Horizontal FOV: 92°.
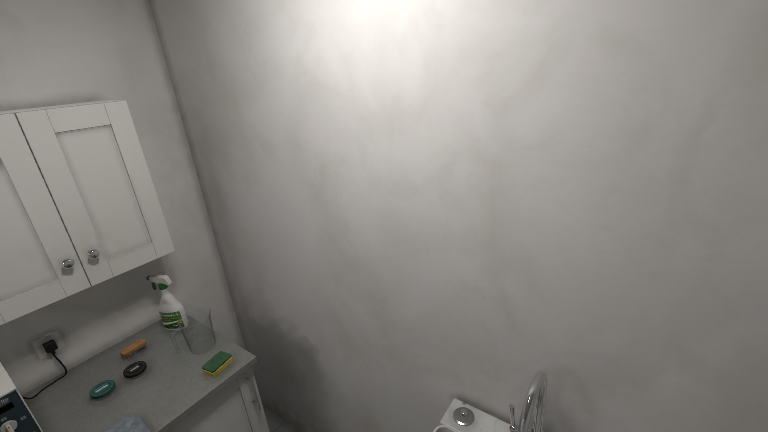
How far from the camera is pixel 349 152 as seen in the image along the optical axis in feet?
3.80

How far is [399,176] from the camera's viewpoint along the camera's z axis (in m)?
1.08

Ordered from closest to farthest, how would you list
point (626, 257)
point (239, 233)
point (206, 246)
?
1. point (626, 257)
2. point (239, 233)
3. point (206, 246)

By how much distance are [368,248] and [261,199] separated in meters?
0.56

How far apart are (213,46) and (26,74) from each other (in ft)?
1.98

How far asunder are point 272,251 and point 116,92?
0.87 m

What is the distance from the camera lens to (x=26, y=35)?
123.1 cm

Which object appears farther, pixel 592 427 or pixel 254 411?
pixel 254 411

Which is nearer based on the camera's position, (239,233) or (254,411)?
(254,411)

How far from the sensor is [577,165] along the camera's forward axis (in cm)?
79.4

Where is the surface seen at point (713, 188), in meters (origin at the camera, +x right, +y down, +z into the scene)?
(0.600, -0.050, 0.676)

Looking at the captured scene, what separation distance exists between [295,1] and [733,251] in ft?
3.94

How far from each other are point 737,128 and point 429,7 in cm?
63.8

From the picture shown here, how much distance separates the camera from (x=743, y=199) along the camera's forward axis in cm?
65.7

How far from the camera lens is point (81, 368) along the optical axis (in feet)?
4.86

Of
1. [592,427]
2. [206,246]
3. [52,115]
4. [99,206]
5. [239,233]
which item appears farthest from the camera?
[206,246]

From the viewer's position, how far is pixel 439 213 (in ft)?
3.43

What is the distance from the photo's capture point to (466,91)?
0.88 m

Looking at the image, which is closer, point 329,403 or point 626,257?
point 626,257

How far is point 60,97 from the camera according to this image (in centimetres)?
132.7

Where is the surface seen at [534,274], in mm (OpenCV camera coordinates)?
(382, 148, 942)

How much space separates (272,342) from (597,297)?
1.60 metres

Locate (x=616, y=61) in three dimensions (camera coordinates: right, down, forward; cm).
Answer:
(43.4, -28.8, 69.2)
